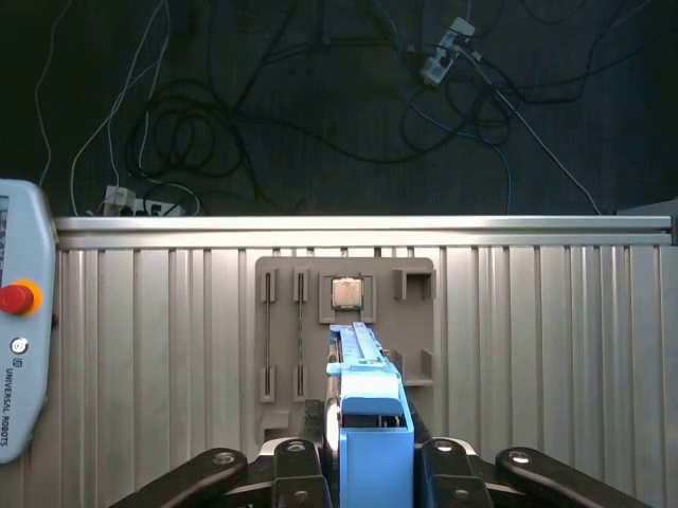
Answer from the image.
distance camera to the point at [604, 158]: 134 cm.
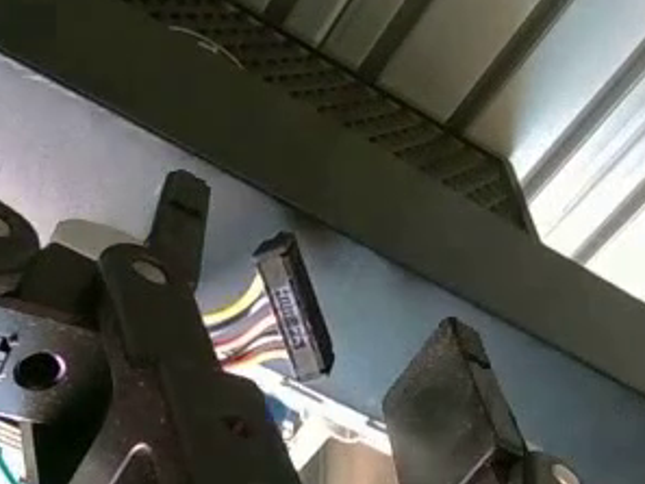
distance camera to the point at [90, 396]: 10 cm.
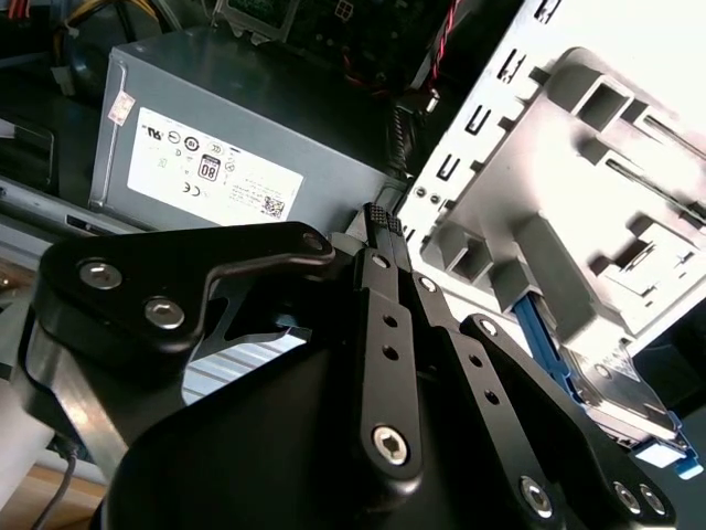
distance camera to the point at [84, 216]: 21 cm.
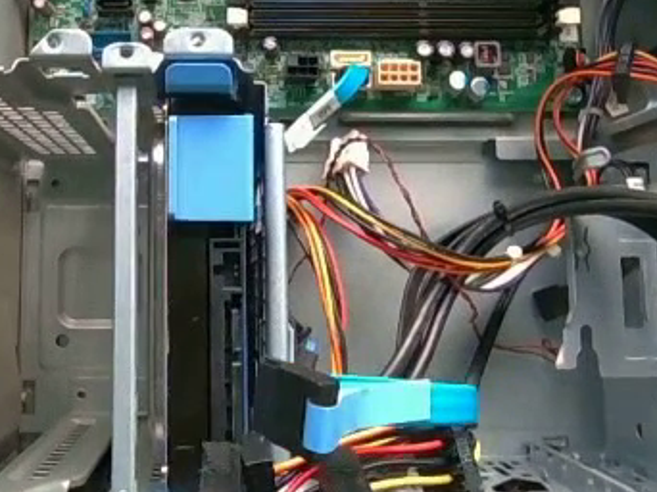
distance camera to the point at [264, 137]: 20 cm.
